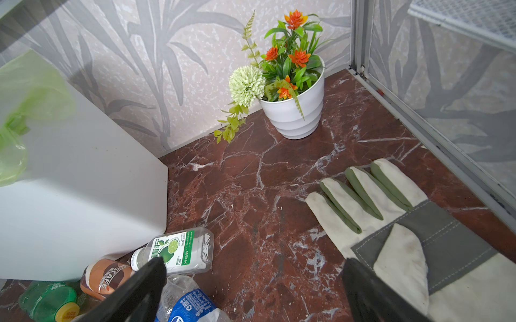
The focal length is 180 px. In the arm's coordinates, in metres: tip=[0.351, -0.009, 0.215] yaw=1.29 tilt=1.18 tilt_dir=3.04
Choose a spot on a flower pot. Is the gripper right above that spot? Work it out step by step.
Flower pot: at (294, 128)
Going straight down, the gripper lands at: (310, 297)
Gap right in the picture ≈ 0.029 m (measured in the arm's xy plane; from this camera angle, the point appears left of the landing spot)
Gap up in the picture ≈ 0.249 m
Picture right, in the arm's axes = (cos(yaw), sin(yaw)) = (cos(1.29), sin(1.29)) = (0.277, 0.961)
Picture up, in the arm's axes = (-sin(yaw), cos(yaw)) = (-0.961, 0.277)
Move = gap right × picture right + gap up × picture up = 0.029 × (0.277, 0.961) + 0.249 × (-0.961, 0.277) = (-0.231, 0.097) m
New position = tip + move = (0.351, -0.009) + (-0.231, 0.097) = (0.120, 0.088) m
Length of the move = √((-0.231)² + 0.097²) = 0.251 m
Lined up (within 0.02 m)? 0.251 ≥ 0.02, so no
